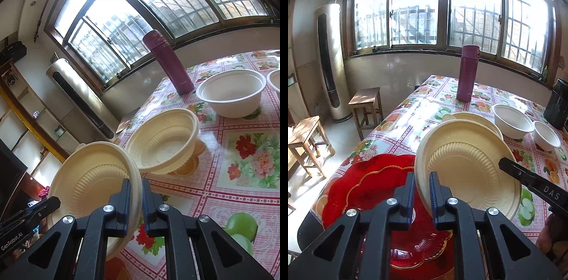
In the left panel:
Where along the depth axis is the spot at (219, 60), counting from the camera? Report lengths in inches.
16.7in.
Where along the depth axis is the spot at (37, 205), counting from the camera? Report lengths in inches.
4.7in.
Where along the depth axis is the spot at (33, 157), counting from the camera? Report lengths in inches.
58.6in.
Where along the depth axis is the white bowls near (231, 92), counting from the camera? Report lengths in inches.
9.1in.
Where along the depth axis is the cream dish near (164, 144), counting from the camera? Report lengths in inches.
10.6in.
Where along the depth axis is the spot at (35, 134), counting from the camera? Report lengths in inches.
58.5in.
